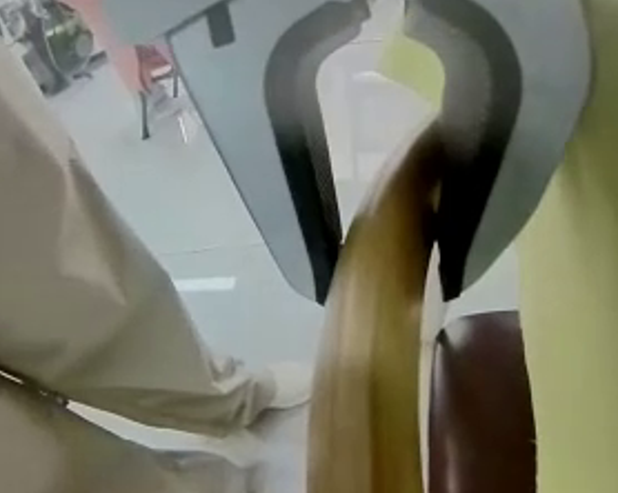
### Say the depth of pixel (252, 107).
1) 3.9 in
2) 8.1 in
1)

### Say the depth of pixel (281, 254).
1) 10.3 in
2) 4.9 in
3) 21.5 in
2)

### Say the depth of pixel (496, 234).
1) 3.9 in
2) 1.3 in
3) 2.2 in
1)

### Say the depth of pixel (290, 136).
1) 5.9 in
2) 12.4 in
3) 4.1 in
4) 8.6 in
3)

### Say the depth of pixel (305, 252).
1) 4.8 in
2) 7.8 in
1)

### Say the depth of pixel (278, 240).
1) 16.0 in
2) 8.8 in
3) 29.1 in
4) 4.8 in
4)

